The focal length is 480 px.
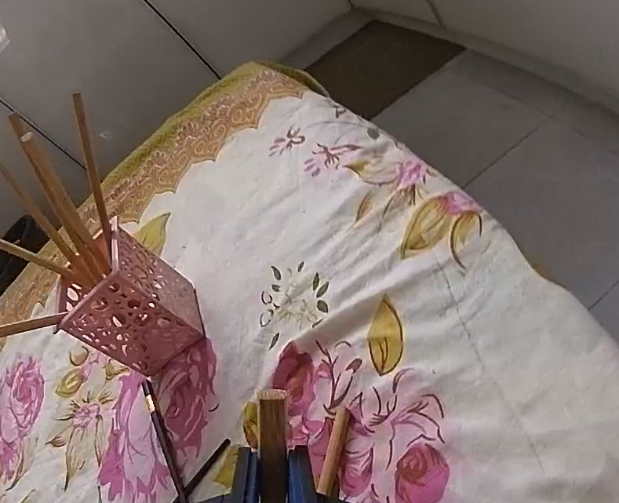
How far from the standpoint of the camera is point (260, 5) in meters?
1.110

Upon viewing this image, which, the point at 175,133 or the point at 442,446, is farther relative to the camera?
the point at 175,133

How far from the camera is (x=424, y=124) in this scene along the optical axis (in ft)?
2.946

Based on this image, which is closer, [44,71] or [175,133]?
[175,133]

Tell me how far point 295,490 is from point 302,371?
0.706ft

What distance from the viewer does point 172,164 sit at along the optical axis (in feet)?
1.986

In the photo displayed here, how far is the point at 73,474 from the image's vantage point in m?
0.373

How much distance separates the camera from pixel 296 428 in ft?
0.932

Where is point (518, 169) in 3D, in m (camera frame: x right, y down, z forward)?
(0.332, -0.142, 0.718)

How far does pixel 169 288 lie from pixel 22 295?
0.422m

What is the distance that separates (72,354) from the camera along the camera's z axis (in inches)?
19.03

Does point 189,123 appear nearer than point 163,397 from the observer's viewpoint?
No

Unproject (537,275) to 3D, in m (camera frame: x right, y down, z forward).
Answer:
(0.130, 0.009, 0.256)

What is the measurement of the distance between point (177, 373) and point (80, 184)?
95.7 centimetres

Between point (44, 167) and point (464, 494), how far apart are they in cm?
29.7

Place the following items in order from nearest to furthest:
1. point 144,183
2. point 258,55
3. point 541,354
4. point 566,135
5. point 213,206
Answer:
point 541,354 < point 213,206 < point 144,183 < point 566,135 < point 258,55

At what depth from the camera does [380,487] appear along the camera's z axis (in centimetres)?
23.2

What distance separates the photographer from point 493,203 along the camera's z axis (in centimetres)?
70.5

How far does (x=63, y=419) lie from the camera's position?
1.402ft

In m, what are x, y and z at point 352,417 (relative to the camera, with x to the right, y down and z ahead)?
(0.026, 0.095, 0.268)

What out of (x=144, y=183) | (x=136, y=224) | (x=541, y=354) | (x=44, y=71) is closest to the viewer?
(x=541, y=354)

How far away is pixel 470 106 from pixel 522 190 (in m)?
0.250

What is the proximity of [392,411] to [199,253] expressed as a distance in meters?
0.264
